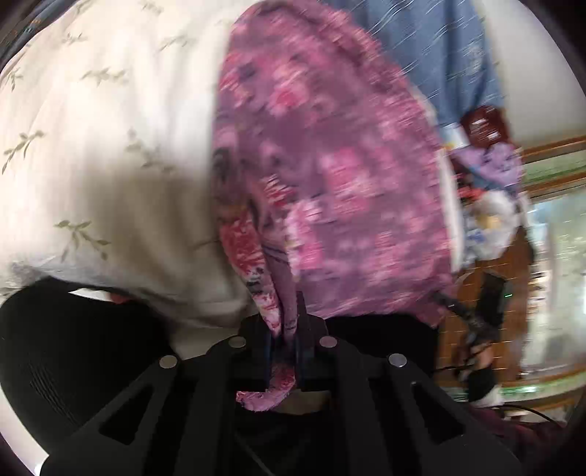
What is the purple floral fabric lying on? It is lying on a cream cover with a leafy sprig pattern.
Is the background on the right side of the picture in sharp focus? No, the background on the right side looks blurry.
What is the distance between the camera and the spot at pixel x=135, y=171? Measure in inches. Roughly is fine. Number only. 3
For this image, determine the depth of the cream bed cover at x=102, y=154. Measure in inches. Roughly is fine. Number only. 3
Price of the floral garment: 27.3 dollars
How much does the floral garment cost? The floral garment costs 27.3 dollars.
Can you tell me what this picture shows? A black gripper is at a piece of purple and pink floral fabric spread over a cream cover with a sprig pattern, with a blurry, cluttered background on the right.
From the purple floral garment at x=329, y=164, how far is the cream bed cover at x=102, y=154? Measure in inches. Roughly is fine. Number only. 5
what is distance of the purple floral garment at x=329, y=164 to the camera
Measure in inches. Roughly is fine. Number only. 5
